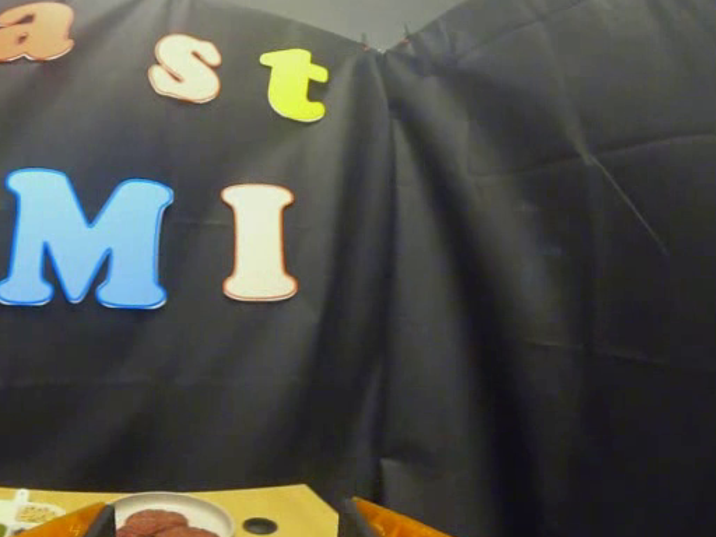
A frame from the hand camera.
closer one? the small tray @ column 3, row 512 / the spot at pixel column 13, row 456
(A) the small tray @ column 3, row 512 (B) the spot at pixel column 13, row 456
A
Determine whether the spot at pixel column 197, row 148 is positioned at a distance of less than 80 in from the camera.
(A) No (B) Yes
B
Let me check the distance from the small tray @ column 3, row 512 to the spot at pixel column 319, row 123.
(A) 32 in (B) 101 in (C) 69 in (D) 47 in
D
Tell me by how much the spot at pixel column 336, row 4 is farther from the camera than the spot at pixel column 10, row 505.
(A) 36 in (B) 62 in
A
I need to know if the spot at pixel column 516, row 494 is closer than 10 in to the camera.
(A) Yes (B) No
B
Tell me the distance from the viewpoint to the spot at pixel column 319, row 123.
(A) 46 in (B) 32 in (C) 100 in (D) 68 in
A
